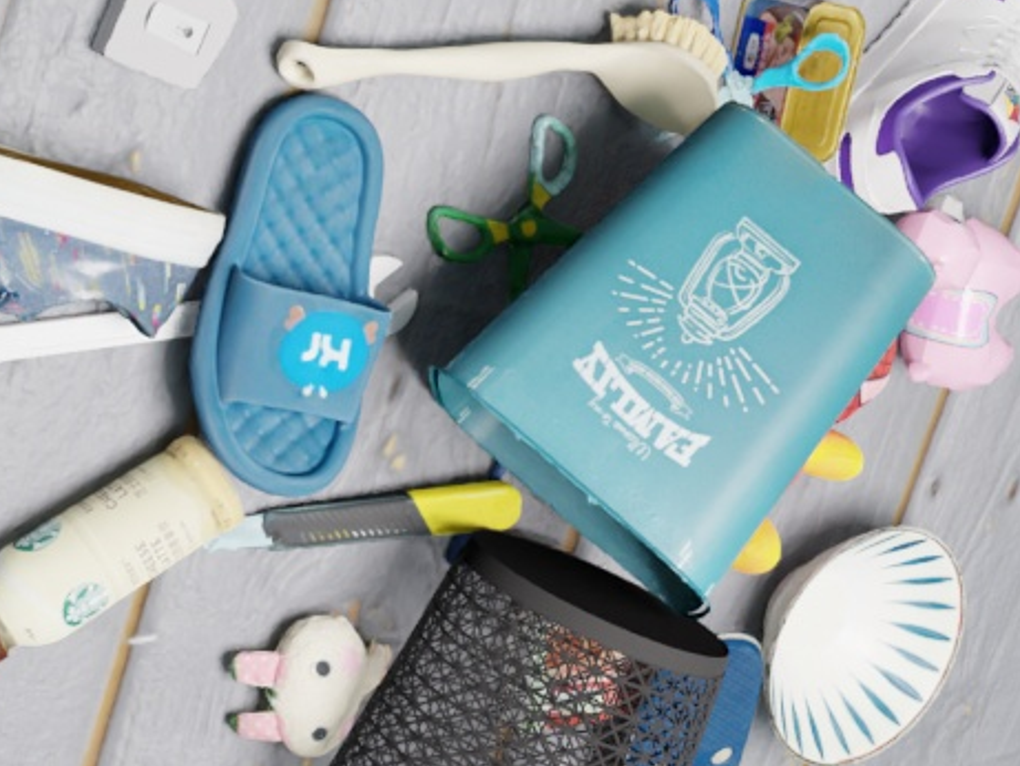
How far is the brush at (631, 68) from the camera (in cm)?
111.1
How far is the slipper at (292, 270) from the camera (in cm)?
106.5
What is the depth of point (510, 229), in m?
1.166
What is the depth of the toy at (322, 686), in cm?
118.1
